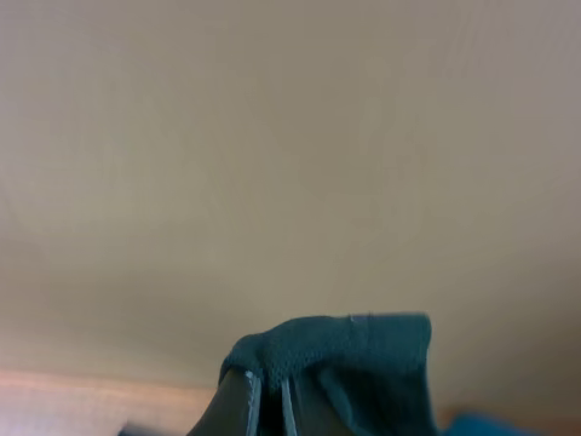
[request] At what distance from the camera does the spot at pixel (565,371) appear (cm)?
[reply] Its depth is about 42.8cm.
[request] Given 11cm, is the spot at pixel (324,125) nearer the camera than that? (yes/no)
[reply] no
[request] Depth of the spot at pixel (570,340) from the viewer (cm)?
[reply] Looks like 39.6cm.
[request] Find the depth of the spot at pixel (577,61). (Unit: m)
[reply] Close to 0.233m.
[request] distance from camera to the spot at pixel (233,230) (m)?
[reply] It's roughly 0.338m from the lens.
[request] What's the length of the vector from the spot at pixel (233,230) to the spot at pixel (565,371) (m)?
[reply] Approximately 0.388m.
